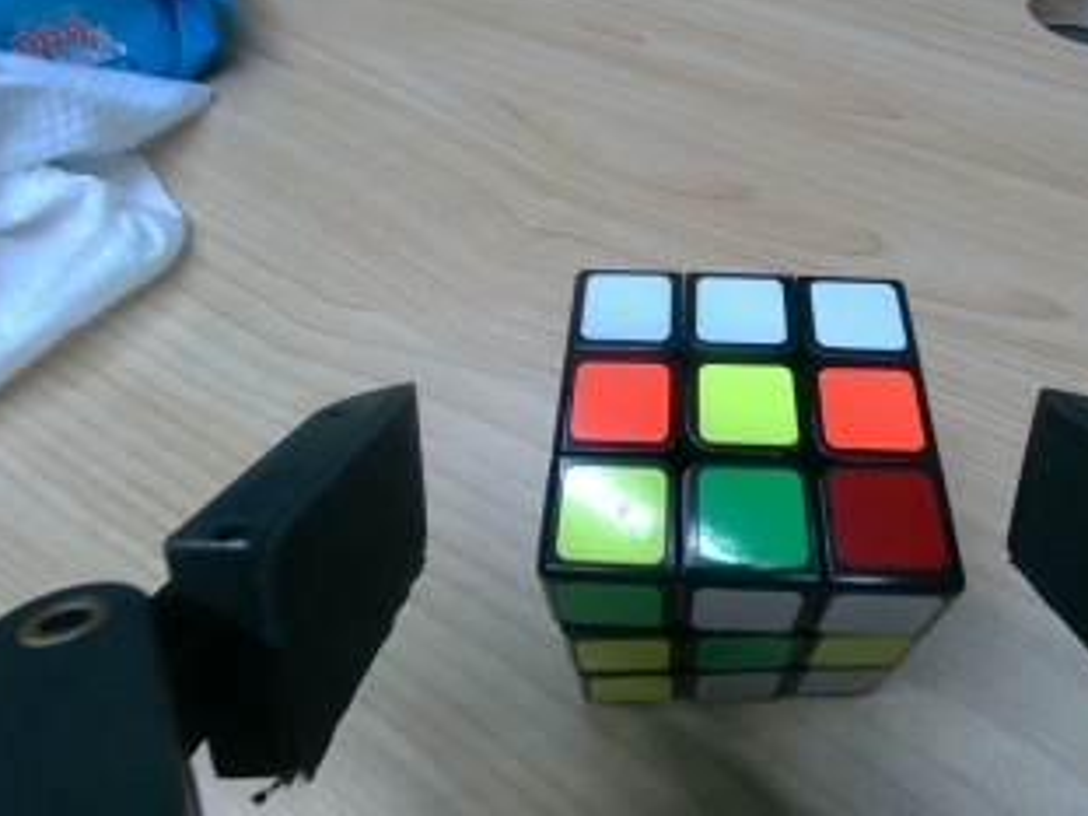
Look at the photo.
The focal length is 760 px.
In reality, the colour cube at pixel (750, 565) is 5.3 cm wide.
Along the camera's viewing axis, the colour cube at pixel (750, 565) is 9.8 cm out.
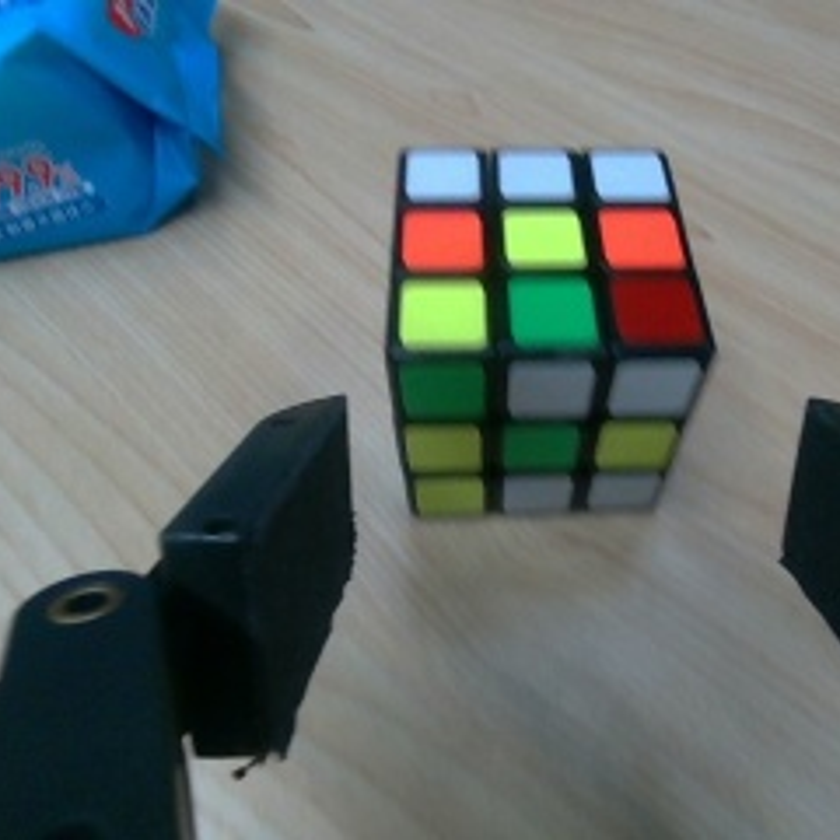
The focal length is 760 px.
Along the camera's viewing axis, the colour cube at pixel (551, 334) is 12.7 cm out.
